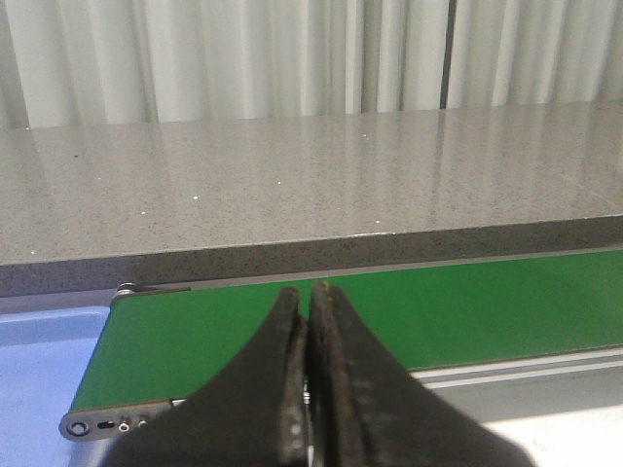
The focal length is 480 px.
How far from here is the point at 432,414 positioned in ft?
0.217

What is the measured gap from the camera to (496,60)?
3.729 ft

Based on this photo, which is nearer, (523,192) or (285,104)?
(523,192)

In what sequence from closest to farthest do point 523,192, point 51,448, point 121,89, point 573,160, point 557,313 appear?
point 51,448
point 557,313
point 523,192
point 573,160
point 121,89

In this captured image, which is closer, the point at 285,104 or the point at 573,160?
the point at 573,160

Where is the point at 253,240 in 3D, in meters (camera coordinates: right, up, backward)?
(-0.068, -0.033, -0.549)

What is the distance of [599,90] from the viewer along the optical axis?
122.6 cm

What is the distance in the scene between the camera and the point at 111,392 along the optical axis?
37.6 cm

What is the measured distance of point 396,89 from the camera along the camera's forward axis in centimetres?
114.8

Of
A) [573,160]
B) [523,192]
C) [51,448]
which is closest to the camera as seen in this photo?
[51,448]

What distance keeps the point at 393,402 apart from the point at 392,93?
113.6 cm

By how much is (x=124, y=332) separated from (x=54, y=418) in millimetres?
98

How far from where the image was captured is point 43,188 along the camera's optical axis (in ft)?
2.373

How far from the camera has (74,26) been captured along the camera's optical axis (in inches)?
39.34

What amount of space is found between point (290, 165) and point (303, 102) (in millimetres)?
371

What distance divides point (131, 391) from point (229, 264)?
19.5 centimetres

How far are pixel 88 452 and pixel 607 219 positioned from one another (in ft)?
1.999

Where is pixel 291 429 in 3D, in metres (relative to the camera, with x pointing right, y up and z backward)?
(-0.003, -0.029, -0.064)

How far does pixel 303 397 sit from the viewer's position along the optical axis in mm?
77

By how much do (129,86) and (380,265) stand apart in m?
0.763

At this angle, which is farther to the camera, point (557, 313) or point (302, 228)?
point (302, 228)

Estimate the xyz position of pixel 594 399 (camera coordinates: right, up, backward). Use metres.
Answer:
(0.263, -0.175, -0.449)

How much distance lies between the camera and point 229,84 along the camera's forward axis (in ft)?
3.577
